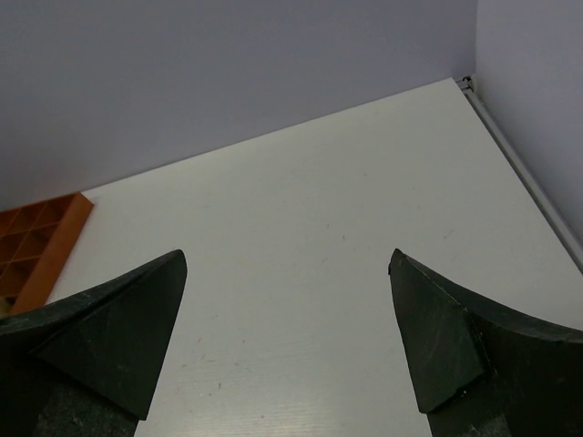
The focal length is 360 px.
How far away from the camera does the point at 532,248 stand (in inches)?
17.63

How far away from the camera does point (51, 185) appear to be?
87.2 cm

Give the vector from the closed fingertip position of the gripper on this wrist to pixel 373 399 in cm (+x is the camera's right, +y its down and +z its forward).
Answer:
(8.9, 18.7, 25.2)

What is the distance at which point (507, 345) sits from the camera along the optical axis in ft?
0.213

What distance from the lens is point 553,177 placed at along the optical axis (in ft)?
1.585

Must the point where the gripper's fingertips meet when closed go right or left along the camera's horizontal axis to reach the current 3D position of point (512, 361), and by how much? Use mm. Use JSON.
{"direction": "right", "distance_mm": 44}

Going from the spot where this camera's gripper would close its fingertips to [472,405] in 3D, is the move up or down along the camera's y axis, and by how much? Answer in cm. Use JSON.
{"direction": "down", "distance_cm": 2.3}

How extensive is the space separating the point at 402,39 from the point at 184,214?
527 millimetres

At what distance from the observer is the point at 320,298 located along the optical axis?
50.0 cm

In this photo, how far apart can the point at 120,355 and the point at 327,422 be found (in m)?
0.370

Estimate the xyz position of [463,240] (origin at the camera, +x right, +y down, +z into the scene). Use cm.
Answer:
(22.3, 3.3, 48.5)

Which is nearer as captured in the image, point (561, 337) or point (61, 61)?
point (561, 337)

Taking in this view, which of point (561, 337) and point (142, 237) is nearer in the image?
point (561, 337)

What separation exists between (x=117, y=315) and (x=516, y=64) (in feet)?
2.003

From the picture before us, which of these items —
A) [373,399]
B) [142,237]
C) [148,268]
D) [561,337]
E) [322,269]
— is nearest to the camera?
[561,337]

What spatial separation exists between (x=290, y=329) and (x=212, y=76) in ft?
1.608

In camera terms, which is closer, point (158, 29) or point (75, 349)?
point (75, 349)

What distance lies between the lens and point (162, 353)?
0.126 meters

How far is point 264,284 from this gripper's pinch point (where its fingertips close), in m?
0.406

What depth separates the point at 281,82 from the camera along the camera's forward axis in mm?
704

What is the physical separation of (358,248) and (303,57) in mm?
379

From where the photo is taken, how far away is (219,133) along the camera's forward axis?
0.786 m

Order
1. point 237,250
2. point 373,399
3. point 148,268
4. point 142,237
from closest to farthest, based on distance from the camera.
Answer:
point 148,268 → point 373,399 → point 237,250 → point 142,237

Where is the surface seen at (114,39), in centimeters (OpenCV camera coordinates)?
(-32.3, -31.0, 62.1)

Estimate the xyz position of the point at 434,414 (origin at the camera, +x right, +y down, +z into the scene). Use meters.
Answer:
(0.038, 0.056, 0.100)

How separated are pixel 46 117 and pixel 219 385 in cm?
65.1

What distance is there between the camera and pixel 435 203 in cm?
53.6
